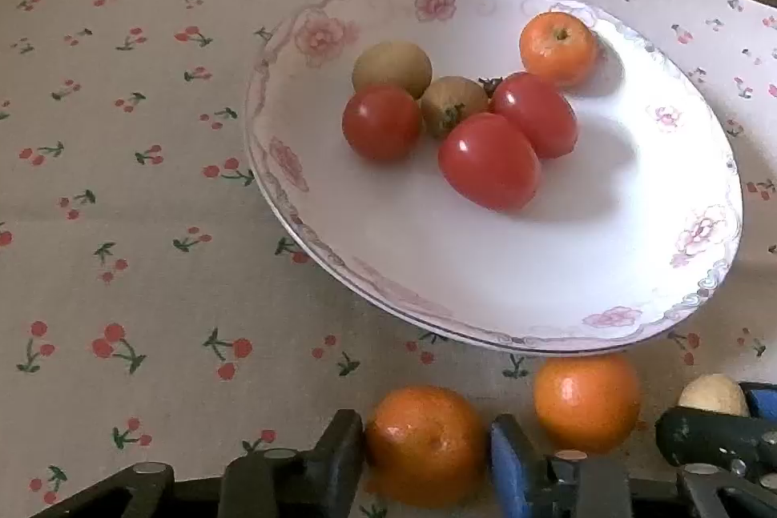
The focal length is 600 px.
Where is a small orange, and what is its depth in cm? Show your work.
Pixel: (584, 398)
Opposite edges: (535, 408), (640, 401)
Apparent size = √((640 − 535)² + (408 − 401)²) = 105 px
True size ≈ 3.1 cm
Distance from the camera = focal length × true size ÷ apparent size = 600 × 3.1 ÷ 105 = 17.7 cm
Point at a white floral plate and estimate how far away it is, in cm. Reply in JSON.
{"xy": [624, 242], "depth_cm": 21.8}
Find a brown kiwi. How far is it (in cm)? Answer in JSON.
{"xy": [451, 98], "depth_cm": 21.0}
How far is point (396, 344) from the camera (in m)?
0.192
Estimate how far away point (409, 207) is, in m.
0.210
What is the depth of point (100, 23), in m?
0.242
